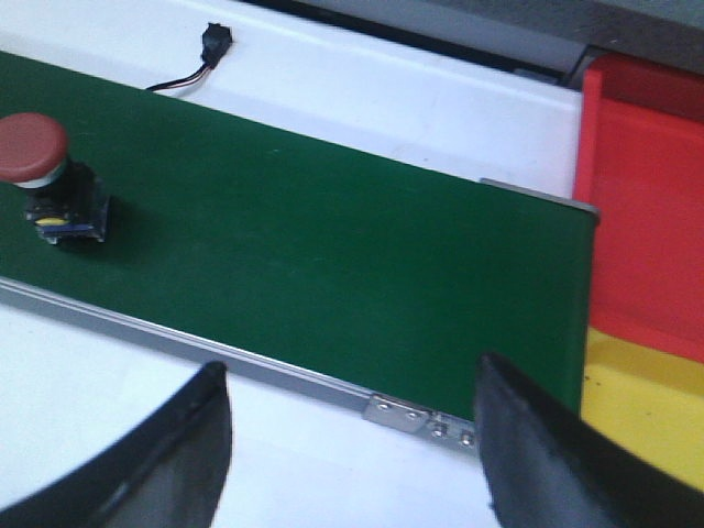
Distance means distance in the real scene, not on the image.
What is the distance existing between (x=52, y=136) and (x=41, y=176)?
0.019m

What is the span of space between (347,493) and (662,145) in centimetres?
37.4

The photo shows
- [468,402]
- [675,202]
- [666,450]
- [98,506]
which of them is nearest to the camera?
[98,506]

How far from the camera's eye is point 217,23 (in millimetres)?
473

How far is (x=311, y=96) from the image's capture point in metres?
0.460

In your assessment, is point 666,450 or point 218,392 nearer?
point 218,392

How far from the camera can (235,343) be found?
11.55 inches

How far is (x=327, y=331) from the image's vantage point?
29.9 cm

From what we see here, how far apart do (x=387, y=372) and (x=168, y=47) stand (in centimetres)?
35.1

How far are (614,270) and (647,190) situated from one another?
83 millimetres

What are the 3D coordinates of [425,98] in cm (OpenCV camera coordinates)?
(6.6, -13.1, 46.6)

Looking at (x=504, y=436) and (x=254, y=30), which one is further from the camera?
(x=254, y=30)

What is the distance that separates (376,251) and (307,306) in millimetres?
53

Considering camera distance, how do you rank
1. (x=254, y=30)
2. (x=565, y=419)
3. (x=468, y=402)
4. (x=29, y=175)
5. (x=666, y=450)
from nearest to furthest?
1. (x=565, y=419)
2. (x=29, y=175)
3. (x=468, y=402)
4. (x=666, y=450)
5. (x=254, y=30)

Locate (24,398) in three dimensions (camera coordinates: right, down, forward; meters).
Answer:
(-0.203, 0.092, 0.342)

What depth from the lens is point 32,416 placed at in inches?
13.30

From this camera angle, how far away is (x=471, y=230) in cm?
33.2

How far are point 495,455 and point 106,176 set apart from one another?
0.301 metres

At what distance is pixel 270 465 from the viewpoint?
1.091 feet

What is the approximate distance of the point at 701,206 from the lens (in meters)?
0.430

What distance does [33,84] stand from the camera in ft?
1.185

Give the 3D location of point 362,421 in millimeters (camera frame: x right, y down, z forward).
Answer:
(9, 109, 347)

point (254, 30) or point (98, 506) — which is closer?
point (98, 506)
